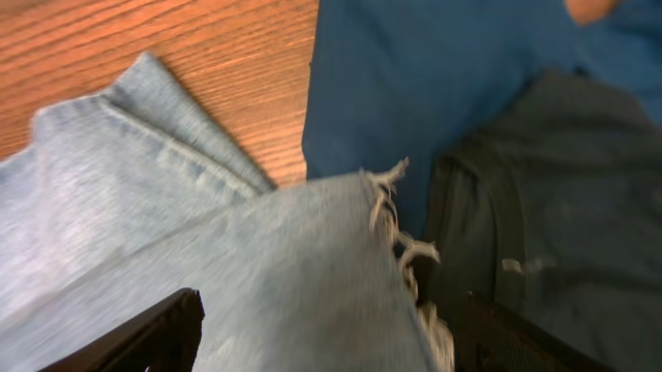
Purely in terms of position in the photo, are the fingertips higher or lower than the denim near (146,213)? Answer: Lower.
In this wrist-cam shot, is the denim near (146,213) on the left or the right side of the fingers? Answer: Left.
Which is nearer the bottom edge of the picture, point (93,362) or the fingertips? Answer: Point (93,362).
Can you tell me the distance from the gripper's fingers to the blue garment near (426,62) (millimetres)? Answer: 153mm.
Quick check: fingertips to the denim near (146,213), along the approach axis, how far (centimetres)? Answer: 11.8cm.
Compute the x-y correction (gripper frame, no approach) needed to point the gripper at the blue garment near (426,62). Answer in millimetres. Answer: Right 55mm, then up 55mm.
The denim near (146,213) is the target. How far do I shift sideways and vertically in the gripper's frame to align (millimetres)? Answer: Left 119mm, then down 36mm.
